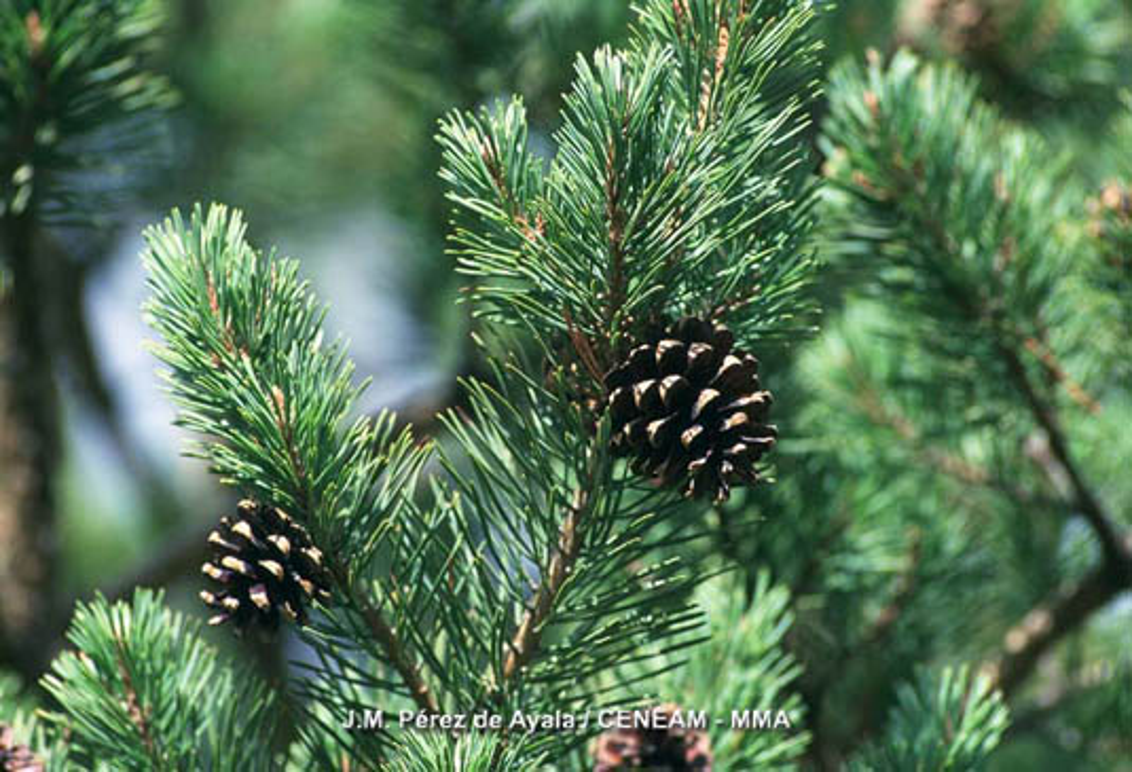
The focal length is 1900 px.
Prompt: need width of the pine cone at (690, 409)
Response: That'd be about 44 mm.

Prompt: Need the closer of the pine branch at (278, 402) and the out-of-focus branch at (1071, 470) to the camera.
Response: The nearer one is the pine branch.

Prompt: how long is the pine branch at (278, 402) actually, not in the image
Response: It measures roughly 151 mm.

